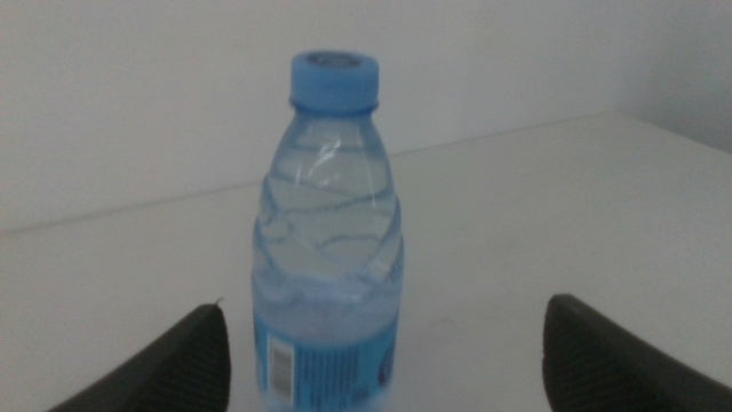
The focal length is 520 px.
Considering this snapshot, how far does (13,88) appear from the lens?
32.7 cm

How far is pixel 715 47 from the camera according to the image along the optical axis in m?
0.696

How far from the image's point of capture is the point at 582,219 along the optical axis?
0.425m

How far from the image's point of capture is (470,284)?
342 millimetres

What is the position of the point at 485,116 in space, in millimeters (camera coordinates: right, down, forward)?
(123, -100, 559)

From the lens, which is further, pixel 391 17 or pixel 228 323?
pixel 391 17

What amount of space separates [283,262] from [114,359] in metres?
0.138

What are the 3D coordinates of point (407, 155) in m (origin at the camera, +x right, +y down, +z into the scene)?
(0.035, -0.053, 0.510)

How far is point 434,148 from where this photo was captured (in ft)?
1.737

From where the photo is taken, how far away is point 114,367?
0.873 ft

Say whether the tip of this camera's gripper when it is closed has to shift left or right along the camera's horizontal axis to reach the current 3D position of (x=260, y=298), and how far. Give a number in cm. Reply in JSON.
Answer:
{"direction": "left", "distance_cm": 4.9}

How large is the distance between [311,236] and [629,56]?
0.594 meters

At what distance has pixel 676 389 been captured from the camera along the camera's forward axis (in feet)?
0.252

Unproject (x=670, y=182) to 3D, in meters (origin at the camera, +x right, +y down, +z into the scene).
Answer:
(0.286, -0.025, 0.498)

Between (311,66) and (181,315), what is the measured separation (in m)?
0.182

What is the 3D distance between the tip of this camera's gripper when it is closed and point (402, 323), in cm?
19.3

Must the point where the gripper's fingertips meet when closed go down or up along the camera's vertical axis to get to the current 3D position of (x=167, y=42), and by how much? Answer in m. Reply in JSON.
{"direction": "up", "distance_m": 0.143}

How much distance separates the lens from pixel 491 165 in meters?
0.504

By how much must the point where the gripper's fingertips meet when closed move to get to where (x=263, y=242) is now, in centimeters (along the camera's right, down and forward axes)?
(-4.6, -1.6, 8.2)

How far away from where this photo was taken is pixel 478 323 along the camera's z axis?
31.1cm

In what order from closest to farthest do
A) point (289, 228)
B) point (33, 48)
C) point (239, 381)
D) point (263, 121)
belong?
point (289, 228) < point (239, 381) < point (33, 48) < point (263, 121)

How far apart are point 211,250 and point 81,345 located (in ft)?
0.330

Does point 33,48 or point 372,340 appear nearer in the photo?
point 372,340

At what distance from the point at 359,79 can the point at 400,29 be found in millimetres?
274

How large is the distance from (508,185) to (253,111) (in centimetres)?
23.3

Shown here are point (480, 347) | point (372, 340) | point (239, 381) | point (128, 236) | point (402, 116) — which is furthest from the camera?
point (402, 116)

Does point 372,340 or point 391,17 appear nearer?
point 372,340
